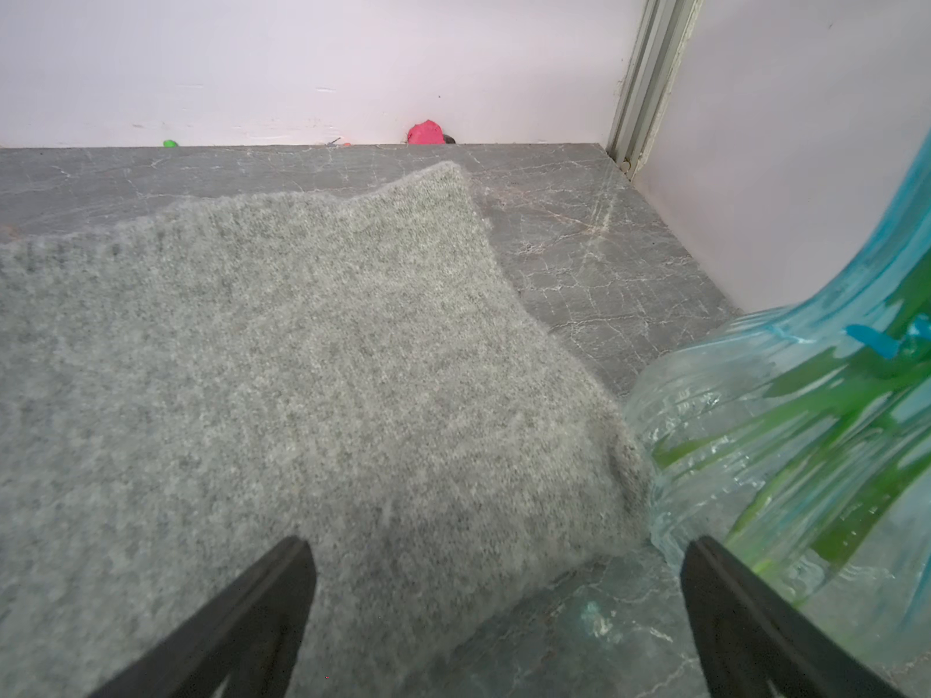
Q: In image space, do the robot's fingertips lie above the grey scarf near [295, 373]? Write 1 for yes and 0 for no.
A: 0
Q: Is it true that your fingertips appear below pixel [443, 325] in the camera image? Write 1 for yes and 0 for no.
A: 1
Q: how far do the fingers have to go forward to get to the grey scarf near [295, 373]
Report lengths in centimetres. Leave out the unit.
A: 6.8
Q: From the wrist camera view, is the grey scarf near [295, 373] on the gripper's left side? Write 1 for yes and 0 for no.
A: 1
